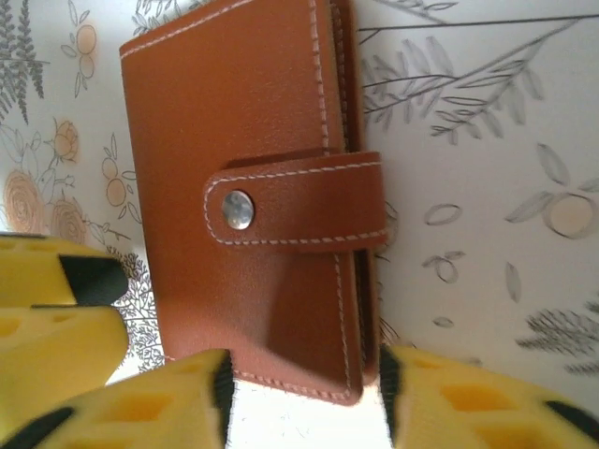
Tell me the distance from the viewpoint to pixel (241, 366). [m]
0.108
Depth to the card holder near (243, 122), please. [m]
0.090
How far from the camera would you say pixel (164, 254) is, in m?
0.115
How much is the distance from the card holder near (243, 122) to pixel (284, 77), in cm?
1.5
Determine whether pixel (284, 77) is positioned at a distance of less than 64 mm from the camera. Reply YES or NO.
NO
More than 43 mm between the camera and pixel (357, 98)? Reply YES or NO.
YES
